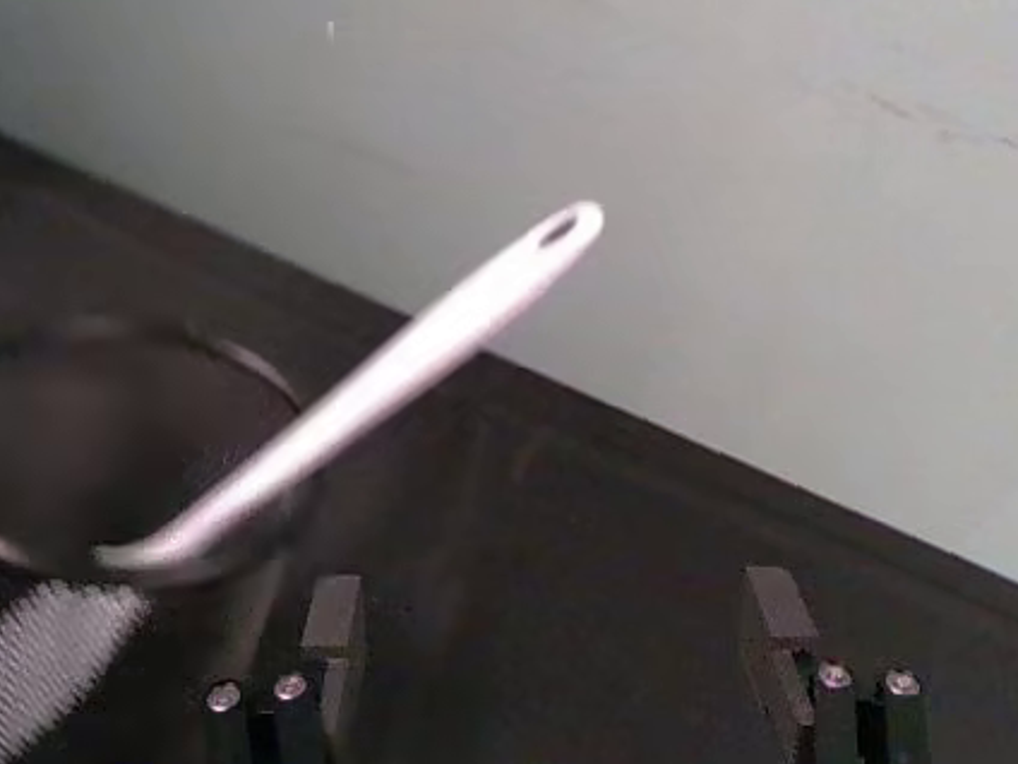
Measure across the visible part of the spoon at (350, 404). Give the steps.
Real size ≈ 12.5 cm
Edges: (124, 573), (604, 217)
Apparent size = sqrt((604 - 124)^2 + (573 - 217)^2) = 598 px
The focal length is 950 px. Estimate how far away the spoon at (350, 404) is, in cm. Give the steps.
Distance = focal length * real size / apparent size = 950 * 12.5 / 598 = 19.9 cm
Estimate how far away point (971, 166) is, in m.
0.677
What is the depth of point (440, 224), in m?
0.812
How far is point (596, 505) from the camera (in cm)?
40.4
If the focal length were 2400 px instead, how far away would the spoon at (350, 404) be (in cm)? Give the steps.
Distance = focal length * real size / apparent size = 2400 * 12.5 / 598 = 50.2 cm
